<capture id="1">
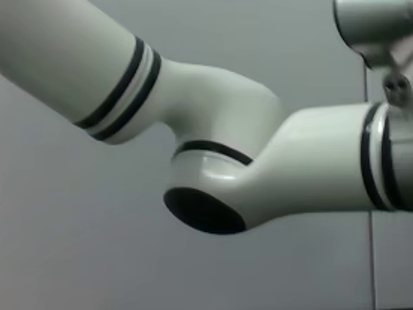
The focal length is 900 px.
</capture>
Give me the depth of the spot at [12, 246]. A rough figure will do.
77 centimetres

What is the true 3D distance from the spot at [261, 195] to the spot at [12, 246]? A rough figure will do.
33 centimetres

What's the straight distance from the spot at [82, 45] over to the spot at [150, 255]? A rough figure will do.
33 centimetres

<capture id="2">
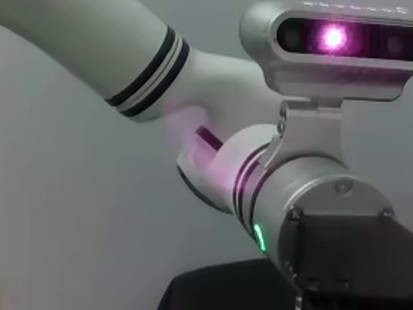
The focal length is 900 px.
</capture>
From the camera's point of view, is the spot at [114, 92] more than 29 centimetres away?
Yes

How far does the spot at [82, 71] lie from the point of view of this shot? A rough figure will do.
48 centimetres

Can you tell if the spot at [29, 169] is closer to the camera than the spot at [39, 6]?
No

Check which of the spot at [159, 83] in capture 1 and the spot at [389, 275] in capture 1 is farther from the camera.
The spot at [389, 275] in capture 1

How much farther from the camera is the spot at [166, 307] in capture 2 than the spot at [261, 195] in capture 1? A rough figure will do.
25 centimetres

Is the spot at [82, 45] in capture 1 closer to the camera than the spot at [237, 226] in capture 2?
Yes

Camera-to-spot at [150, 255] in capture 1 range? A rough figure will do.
78 centimetres

